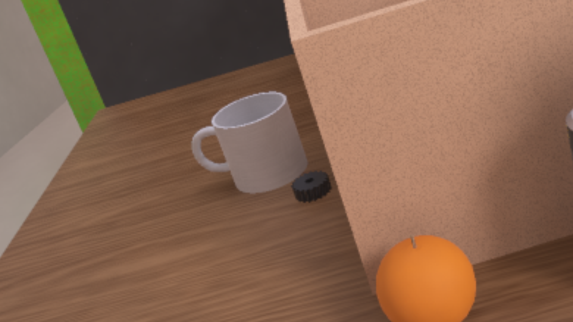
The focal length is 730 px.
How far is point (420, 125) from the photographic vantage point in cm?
52.8

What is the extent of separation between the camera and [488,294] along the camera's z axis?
0.55 meters

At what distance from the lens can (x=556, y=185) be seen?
55.4cm

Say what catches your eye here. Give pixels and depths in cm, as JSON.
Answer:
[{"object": "mug", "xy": [256, 144], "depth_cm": 78.2}, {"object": "gear", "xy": [312, 185], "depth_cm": 75.3}]

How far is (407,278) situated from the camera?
0.50m

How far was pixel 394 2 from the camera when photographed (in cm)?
108.0

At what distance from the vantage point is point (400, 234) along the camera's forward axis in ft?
1.86
